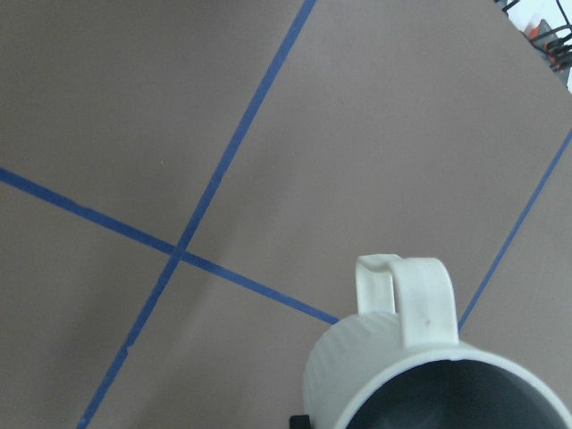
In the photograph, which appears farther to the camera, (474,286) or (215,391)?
(474,286)

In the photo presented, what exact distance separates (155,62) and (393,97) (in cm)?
24.3

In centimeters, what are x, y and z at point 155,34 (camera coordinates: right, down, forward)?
(-10.8, -15.1, 34.3)

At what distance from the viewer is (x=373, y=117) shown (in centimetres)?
44.0

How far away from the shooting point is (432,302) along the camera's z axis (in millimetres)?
162

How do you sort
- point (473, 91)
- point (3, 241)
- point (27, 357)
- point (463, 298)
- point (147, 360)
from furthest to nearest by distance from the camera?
1. point (463, 298)
2. point (473, 91)
3. point (147, 360)
4. point (27, 357)
5. point (3, 241)

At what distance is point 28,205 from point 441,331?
0.326 meters

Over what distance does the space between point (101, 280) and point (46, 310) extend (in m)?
0.051

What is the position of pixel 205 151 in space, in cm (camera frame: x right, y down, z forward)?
(-7.5, -6.0, 38.1)

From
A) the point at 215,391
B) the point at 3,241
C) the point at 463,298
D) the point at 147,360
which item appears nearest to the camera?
the point at 3,241

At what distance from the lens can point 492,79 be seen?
48.9 centimetres

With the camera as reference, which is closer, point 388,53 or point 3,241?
point 3,241

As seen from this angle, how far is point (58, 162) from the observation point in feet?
1.109

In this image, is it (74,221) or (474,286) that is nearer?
(74,221)

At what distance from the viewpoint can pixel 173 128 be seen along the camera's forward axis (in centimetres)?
36.6

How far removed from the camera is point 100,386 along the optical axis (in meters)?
0.394

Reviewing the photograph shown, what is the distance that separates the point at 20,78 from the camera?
12.40 inches

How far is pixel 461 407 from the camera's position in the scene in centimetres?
21.2

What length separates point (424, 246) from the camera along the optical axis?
20.03 inches

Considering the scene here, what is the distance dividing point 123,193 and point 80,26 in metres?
0.135

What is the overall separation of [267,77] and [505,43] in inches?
11.72

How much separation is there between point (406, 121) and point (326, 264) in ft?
0.591

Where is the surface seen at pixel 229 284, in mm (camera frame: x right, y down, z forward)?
(-58, 69, 421)
